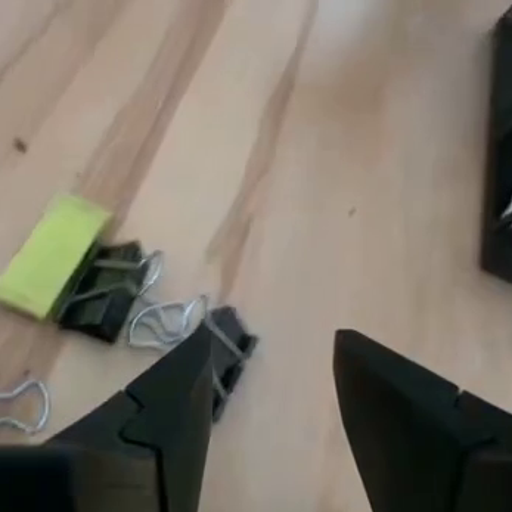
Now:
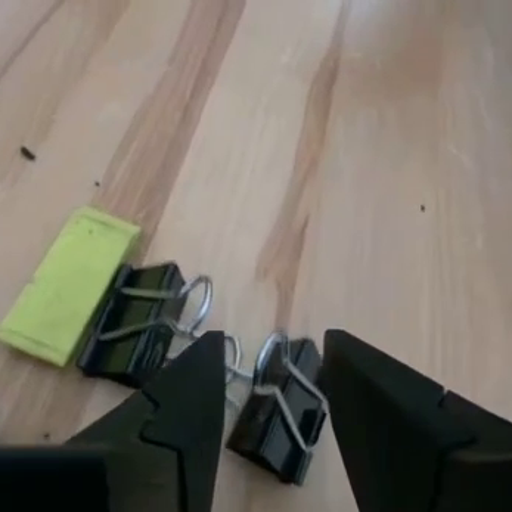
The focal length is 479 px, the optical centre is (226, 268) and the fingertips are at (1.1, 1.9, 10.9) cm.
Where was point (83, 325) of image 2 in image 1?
[61, 288]
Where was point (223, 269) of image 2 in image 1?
[179, 248]
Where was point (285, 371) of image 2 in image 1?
[208, 330]
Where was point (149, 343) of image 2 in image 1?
[114, 302]
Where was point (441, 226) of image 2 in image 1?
[366, 228]
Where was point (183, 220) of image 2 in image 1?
[149, 208]
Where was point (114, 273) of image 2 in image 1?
[88, 249]
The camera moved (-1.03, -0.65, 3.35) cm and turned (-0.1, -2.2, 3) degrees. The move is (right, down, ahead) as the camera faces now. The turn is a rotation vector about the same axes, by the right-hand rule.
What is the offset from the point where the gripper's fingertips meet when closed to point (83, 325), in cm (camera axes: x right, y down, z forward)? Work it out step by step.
In image 1: (61, 288)
Lens distortion: small
Without the rotation = (61, 288) rotated by (0.1, 2.2, -3) degrees = (83, 295)
Parallax in y = 295 - 325 = -30 px
Pixels from centre = 295 - 268 = 27 px
Depth = (focal length * move down - pixels from centre * move ahead) / parallax = (479 * (-0.65) - 27 * 3.35) / (-30) = (-311.35 - 90.45) / (-30) = -401.8 / (-30) = 13.4 cm
Right of the camera = (x - centre x) * depth / focal length = (83 - 226) * 13.4 / 479 = -4.0 cm
Down from the camera = (y - centre y) * depth / focal length = (325 - 268) * 13.4 / 479 = 1.6 cm
Offset = (right, down, depth) - fingertips = (-4.0, 1.6, 13.4) - (1.1, 1.9, 10.9) = (-5.1, -0.3, 2.5) cm
Would the fingertips close on that exact spot? no
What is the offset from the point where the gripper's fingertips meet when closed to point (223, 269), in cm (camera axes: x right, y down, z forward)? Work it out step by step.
In image 1: (179, 248)
Lens distortion: small
Without the rotation = (179, 248) rotated by (0.1, 2.2, -3) degrees = (196, 249)
Parallax in x = 196 - 223 = -27 px
Pixels from centre = 196 - 226 = -30 px
Depth = (focal length * move right - pixels from centre * move ahead) / parallax = (479 * (-1.03) - (-30) * 3.35) / (-27) = (-493.37 - (-100.5)) / (-27) = -392.87 / (-27) = 14.6 cm
Right of the camera = (x - centre x) * depth / focal length = (223 - 226) * 14.6 / 479 = -0.1 cm
Down from the camera = (y - centre y) * depth / focal length = (269 - 268) * 14.6 / 479 = 0.0 cm
Offset = (right, down, depth) - fingertips = (-0.1, 0.0, 14.6) - (1.1, 1.9, 10.9) = (-1.2, -1.9, 3.7) cm
Would the fingertips close on that exact spot? no
